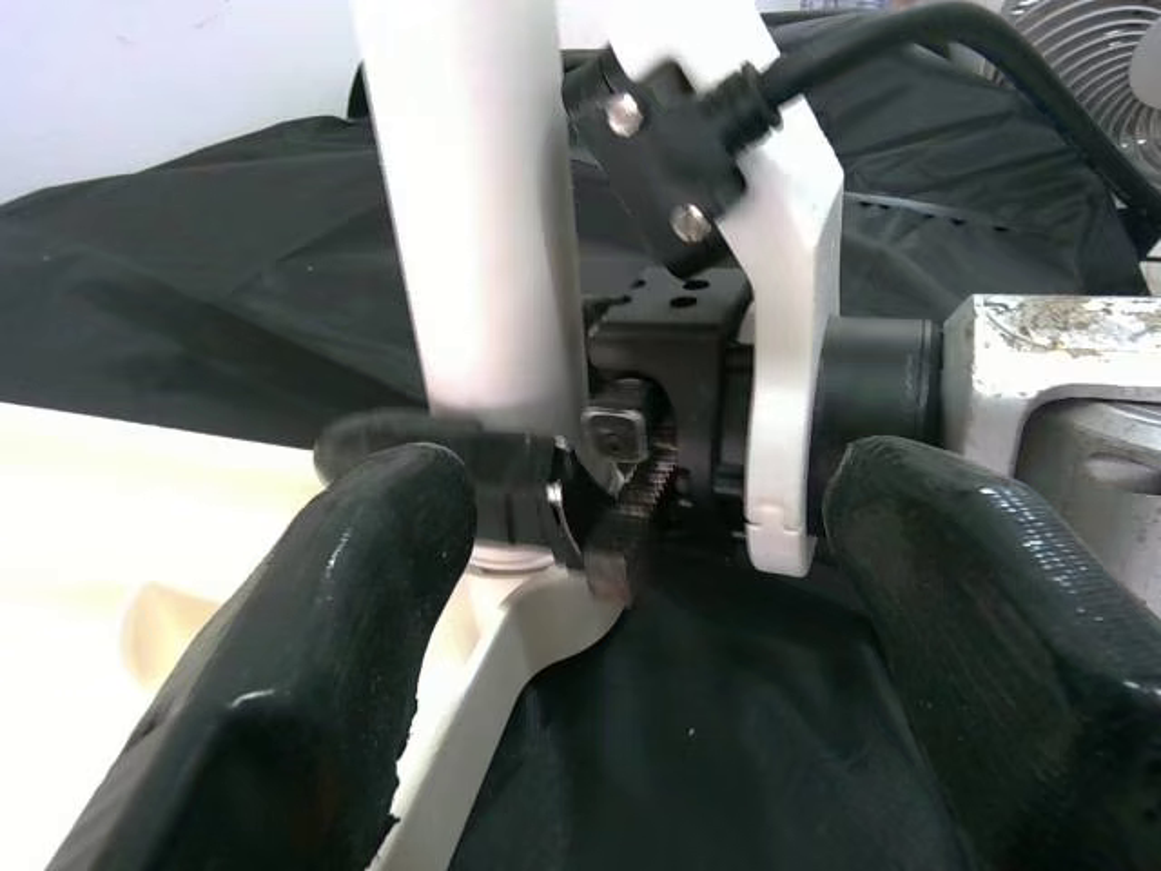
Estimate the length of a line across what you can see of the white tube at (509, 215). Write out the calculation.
Physical span: about 3.3 cm
Edges: (396, 226), (573, 210)
Span in pixels = sqrt((573 - 396)^2 + (226 - 210)^2) = 178 px
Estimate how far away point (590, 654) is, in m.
0.181
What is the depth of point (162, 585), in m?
0.168
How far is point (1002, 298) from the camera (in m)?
0.124
